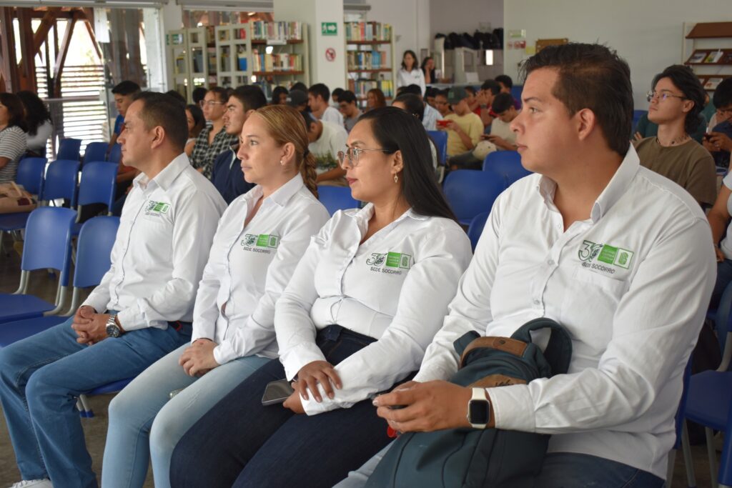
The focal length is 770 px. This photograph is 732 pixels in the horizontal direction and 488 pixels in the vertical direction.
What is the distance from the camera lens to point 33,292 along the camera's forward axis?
548 cm

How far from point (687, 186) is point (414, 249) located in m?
2.09

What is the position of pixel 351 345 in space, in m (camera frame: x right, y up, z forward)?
(-0.04, -0.29, 2.18)

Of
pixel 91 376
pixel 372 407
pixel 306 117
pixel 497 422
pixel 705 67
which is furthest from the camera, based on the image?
pixel 705 67

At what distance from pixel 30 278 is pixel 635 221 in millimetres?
5313

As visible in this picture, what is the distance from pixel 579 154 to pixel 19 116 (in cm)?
652

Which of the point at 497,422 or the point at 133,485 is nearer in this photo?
the point at 497,422

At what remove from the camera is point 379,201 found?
2.32m

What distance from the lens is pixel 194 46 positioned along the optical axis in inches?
472

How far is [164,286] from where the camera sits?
9.04ft

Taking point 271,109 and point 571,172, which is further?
point 271,109

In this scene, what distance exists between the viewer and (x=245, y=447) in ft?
6.68

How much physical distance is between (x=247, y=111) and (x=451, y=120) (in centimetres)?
378

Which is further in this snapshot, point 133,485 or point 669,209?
point 133,485

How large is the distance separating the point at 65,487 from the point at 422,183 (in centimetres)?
157

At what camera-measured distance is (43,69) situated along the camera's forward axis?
531 inches

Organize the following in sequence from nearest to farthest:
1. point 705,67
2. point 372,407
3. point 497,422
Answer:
point 497,422
point 372,407
point 705,67

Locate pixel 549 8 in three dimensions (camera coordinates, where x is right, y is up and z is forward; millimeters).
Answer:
(3284, 4225, 13758)

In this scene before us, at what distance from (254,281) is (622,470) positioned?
1414mm

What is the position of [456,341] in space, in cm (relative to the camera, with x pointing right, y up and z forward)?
(21, -23, 182)

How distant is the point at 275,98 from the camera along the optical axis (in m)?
8.42

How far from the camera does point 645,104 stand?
503 inches

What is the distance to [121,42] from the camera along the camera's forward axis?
42.5ft
